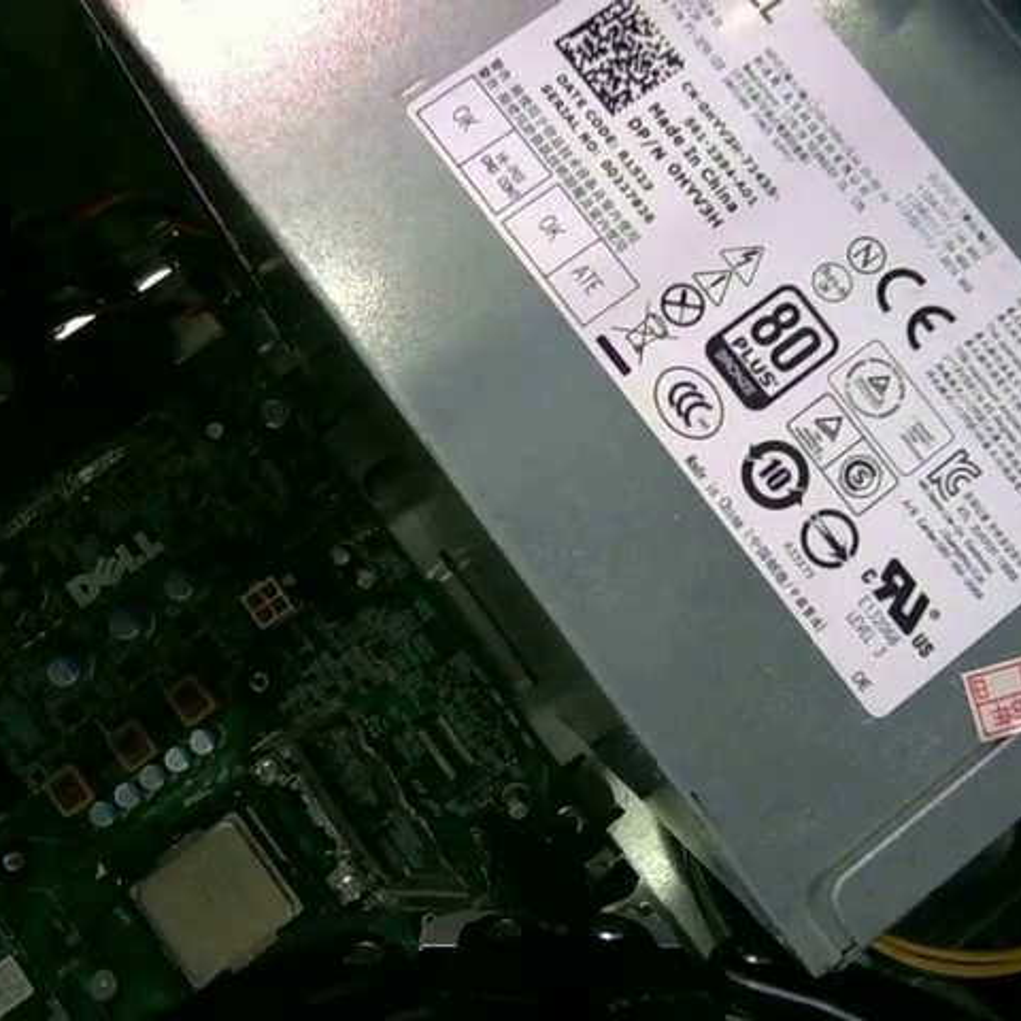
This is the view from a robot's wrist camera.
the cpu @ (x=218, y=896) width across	33 mm
